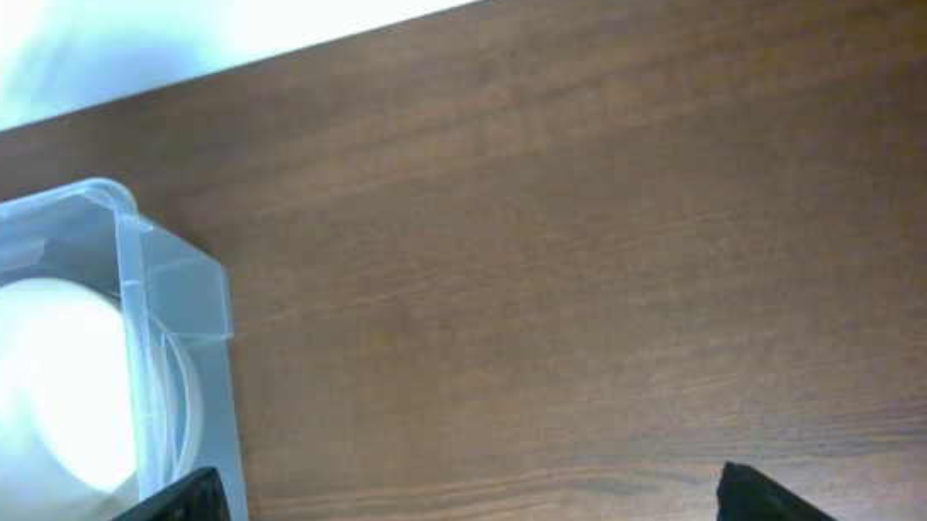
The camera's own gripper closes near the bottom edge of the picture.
- gripper advance to level with the container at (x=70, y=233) (mm): 298
- the container horizontal offset from tool tip (mm): left 279
